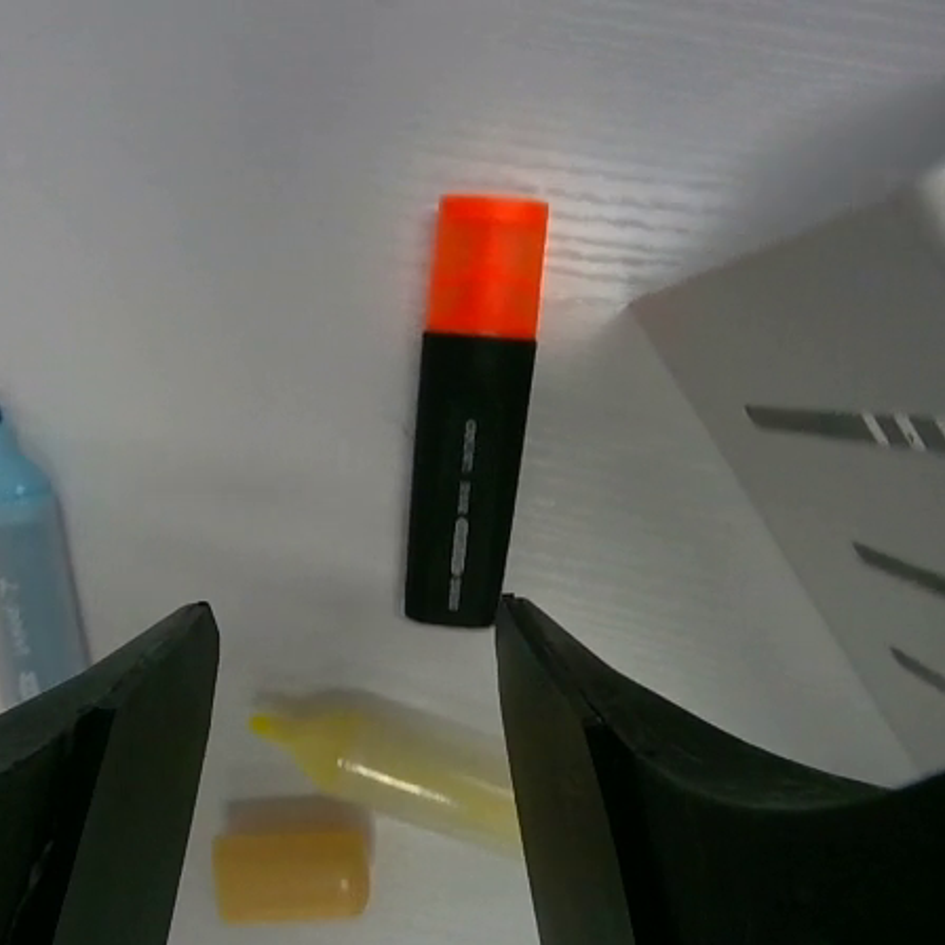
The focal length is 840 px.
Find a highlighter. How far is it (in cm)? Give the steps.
Location: (479, 336)
Edge pixels: (452, 626), (493, 197)
Size in the image = √((493 - 452)² + (626 - 197)²) = 431 px
Physical size ≈ 10.2 cm
Distance = focal length · physical size / size in the image = 840 · 10.2 / 431 = 19.9 cm
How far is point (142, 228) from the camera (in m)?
0.210
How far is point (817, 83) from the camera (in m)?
0.197
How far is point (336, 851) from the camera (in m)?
0.217
